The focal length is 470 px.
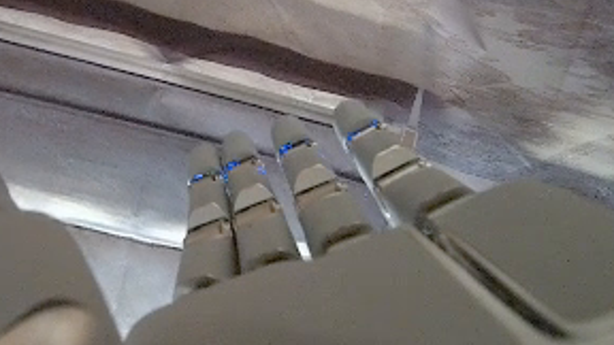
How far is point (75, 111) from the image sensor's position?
472mm

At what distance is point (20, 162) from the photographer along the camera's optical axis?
0.456 meters

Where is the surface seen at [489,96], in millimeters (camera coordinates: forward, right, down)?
(658, 213, -88)

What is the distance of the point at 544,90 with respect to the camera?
0.653 meters

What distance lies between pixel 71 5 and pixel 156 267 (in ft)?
0.949

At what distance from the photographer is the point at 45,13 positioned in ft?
1.491

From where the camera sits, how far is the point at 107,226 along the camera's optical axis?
49.8cm

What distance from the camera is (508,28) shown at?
65.2 centimetres

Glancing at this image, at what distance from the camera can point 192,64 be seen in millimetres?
515

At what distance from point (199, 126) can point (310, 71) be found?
0.142 m

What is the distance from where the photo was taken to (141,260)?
1.712ft

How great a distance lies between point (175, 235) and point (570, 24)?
20.21 inches

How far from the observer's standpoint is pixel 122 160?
49.4cm

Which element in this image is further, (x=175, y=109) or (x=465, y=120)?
(x=465, y=120)

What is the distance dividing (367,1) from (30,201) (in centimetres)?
44.4

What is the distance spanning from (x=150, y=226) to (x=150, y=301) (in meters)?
0.087

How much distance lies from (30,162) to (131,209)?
120 millimetres

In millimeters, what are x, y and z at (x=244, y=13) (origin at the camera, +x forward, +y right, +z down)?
(534, -74, -167)

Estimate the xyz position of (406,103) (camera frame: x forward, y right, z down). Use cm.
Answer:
(61.1, 10.9, -7.7)
